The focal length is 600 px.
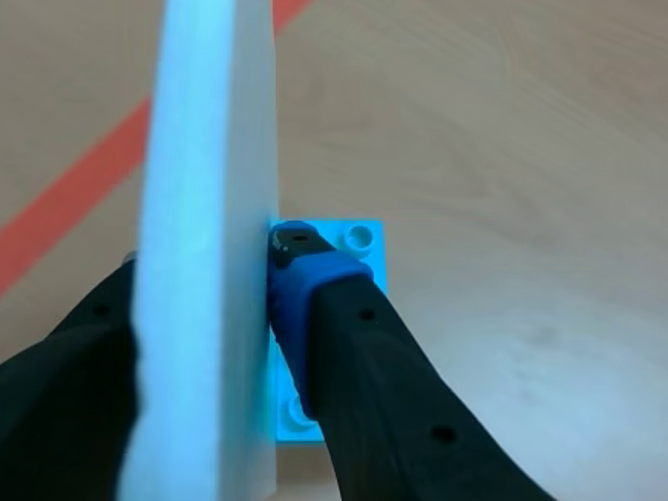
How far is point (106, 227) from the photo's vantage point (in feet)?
0.730

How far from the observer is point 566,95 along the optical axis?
282mm

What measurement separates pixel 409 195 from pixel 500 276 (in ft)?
0.157

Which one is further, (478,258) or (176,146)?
(478,258)

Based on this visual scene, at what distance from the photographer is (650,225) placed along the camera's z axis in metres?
0.253

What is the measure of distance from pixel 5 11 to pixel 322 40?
149mm

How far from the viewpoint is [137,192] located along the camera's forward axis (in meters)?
0.231

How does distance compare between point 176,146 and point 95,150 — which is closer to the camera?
point 176,146

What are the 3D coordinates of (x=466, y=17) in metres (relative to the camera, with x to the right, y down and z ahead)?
(0.066, -0.117, 0.299)

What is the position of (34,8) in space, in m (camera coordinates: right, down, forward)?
(-0.141, -0.114, 0.270)

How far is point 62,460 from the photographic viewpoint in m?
0.072

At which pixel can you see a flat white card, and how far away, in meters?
(206,172), 0.084 meters

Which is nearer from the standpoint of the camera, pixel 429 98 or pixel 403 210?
pixel 403 210

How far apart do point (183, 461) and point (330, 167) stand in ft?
0.594

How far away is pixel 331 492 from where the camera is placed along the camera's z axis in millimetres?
190

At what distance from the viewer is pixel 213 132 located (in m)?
0.085

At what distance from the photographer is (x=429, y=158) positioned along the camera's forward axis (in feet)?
0.838

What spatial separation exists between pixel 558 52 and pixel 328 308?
0.253 metres
